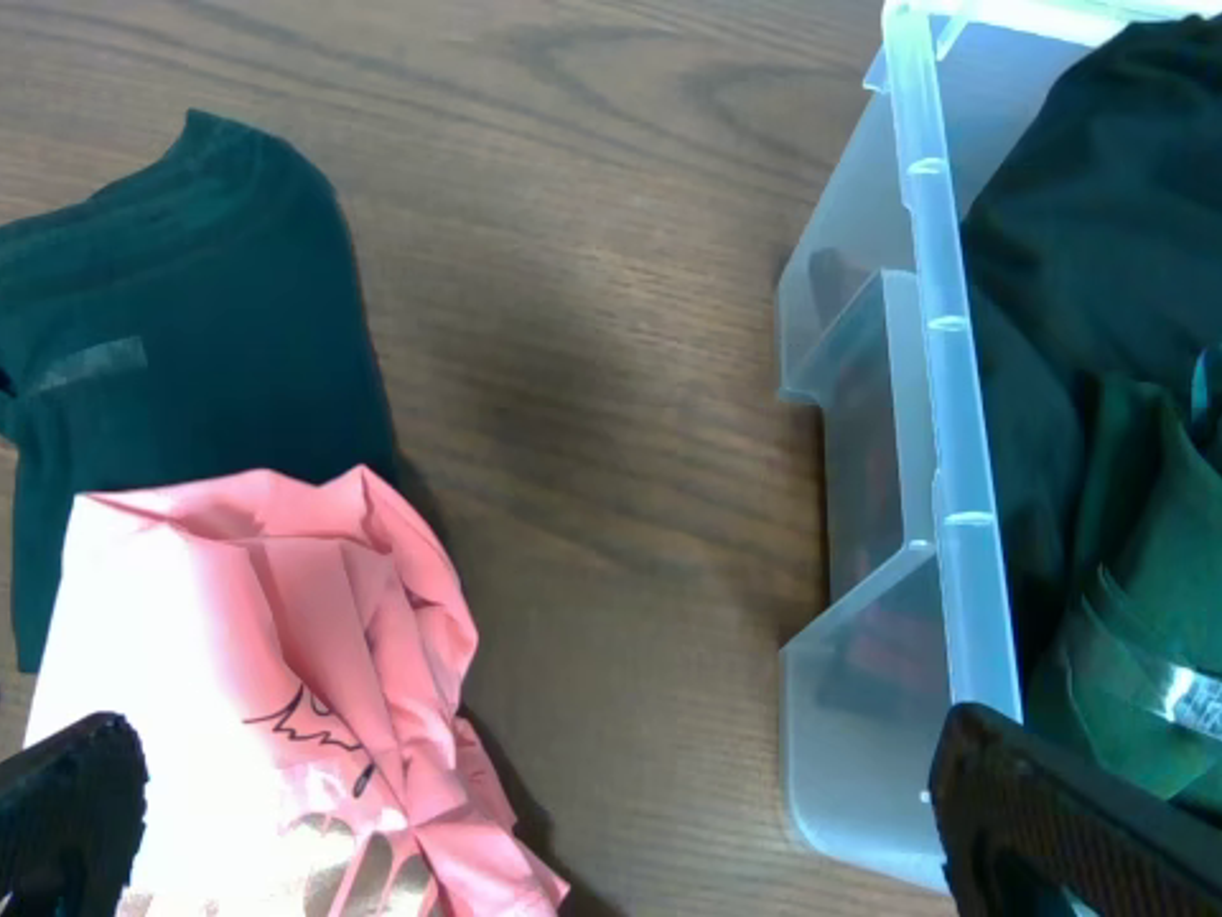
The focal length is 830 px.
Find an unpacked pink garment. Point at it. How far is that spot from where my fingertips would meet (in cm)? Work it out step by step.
Where the fingertips would meet: at (512, 752), depth ≈ 9.5 cm
Unpacked pink garment: at (263, 625), depth ≈ 21.4 cm
Ahead = object depth − fingertip depth = 21.4 − 9.5 = 11.9 cm
Right of the fingertips ≈ -6.6 cm
Down from the fingertips ≈ 0.9 cm
Total distance = √(ahead² + right² + down²) = √(11.9² + (-6.6)² + 0.9²) = 13.6 cm
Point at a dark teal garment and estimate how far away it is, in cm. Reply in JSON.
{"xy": [154, 319], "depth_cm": 28.4}
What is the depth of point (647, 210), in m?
0.372
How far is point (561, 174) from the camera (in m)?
0.374
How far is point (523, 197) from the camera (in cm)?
36.6
